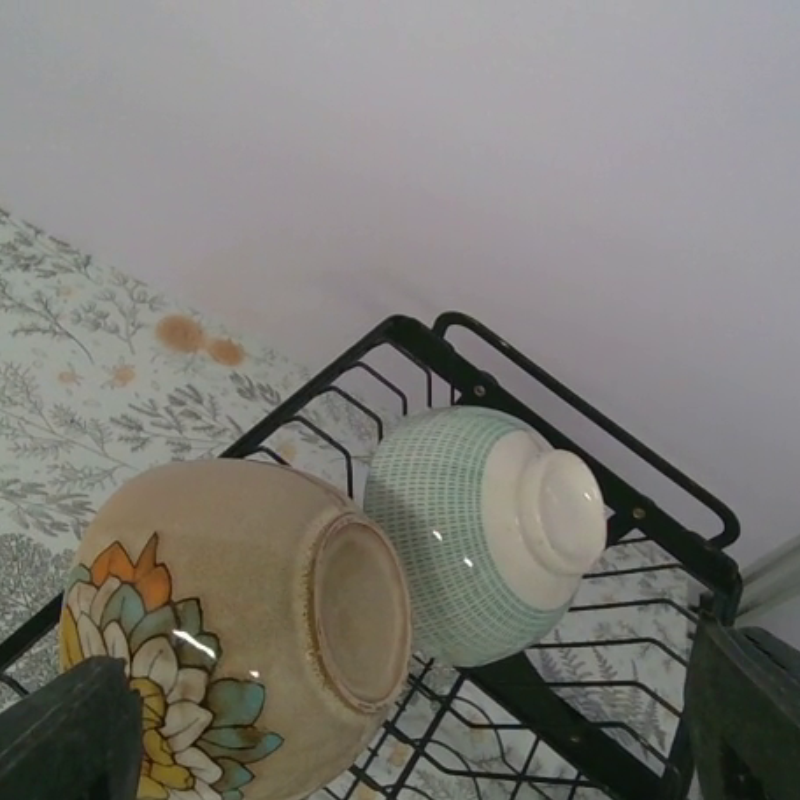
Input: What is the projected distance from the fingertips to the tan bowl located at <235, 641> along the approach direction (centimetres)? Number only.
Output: 7.4
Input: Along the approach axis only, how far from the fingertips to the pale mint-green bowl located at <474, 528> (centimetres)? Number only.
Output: 16.2
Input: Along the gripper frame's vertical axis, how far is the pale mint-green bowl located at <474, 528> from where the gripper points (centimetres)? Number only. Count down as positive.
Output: +8.0
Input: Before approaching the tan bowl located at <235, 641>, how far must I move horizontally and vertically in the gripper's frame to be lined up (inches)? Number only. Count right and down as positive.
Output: -1.7, +2.3
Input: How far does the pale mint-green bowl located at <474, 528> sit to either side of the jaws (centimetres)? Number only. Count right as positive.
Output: +2.2
